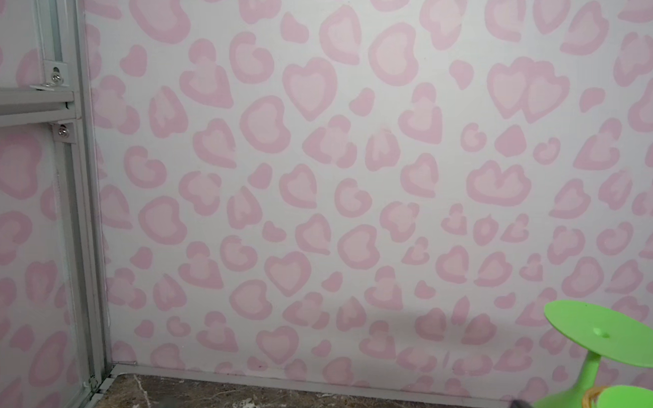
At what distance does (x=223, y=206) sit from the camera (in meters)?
0.512

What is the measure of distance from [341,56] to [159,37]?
9.17 inches

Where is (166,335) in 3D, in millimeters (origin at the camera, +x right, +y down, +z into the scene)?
(-271, 211, 571)

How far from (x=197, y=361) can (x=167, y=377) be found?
0.052 meters

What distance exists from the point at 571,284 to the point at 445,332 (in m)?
0.227

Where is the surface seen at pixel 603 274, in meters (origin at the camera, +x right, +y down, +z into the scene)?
(0.473, 0.115, 0.554)

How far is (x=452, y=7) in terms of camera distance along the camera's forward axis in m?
0.452

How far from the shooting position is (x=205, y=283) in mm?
545

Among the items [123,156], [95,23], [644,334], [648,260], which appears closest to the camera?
[644,334]

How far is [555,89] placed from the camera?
0.480 metres

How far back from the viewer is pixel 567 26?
0.460 m

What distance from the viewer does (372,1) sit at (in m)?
0.448

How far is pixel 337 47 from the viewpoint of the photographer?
1.512 ft

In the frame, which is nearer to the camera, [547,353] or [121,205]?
[121,205]

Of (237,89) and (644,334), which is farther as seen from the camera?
(237,89)

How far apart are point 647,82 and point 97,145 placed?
0.780 m

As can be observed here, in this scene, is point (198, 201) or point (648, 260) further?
point (648, 260)

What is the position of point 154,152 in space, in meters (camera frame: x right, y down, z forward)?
(-0.240, -0.065, 0.489)

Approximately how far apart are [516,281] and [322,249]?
335mm

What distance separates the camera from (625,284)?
22.02 inches

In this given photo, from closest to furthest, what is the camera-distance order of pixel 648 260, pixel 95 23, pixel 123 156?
pixel 95 23, pixel 123 156, pixel 648 260

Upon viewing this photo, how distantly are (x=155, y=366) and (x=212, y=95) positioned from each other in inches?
17.31

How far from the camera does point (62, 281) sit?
1.616ft
